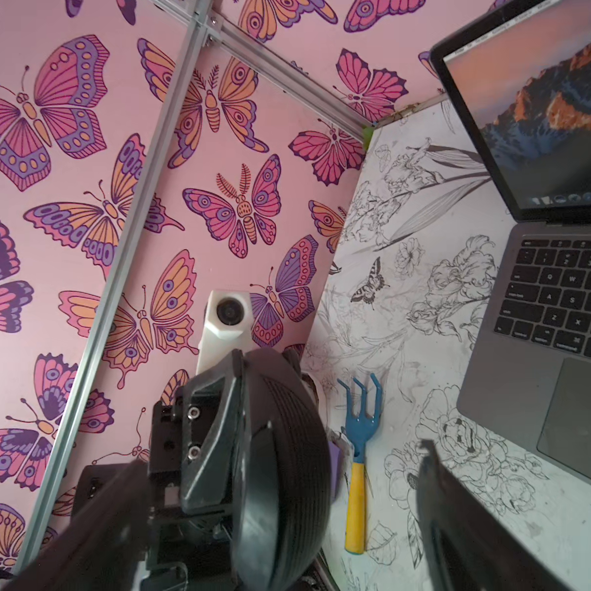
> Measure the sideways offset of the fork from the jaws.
Right by 4.6 inches.
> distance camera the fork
Around 19.7 inches.
